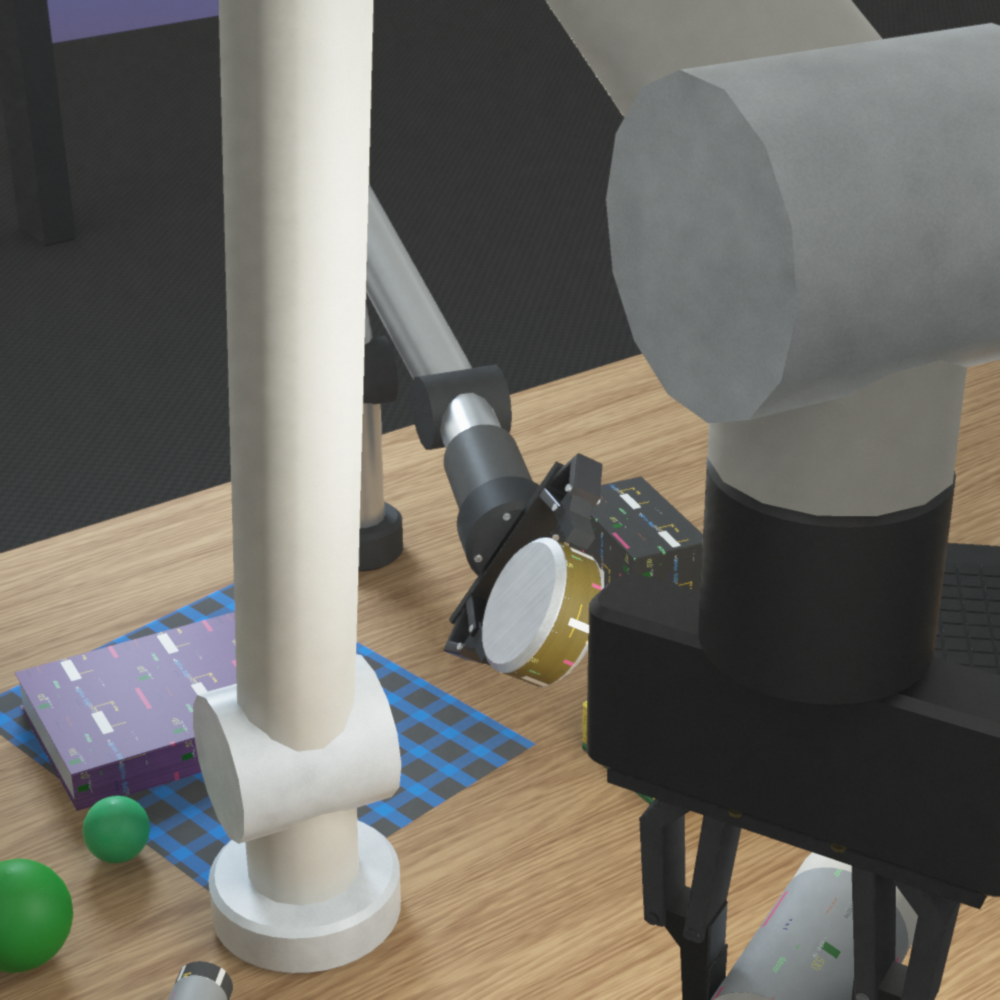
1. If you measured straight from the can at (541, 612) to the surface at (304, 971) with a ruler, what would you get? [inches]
10.3 in.
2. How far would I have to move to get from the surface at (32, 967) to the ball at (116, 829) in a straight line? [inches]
4.3 in.
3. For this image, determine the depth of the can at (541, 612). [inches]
42.0 in.
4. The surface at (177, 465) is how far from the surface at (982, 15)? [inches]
149.1 in.
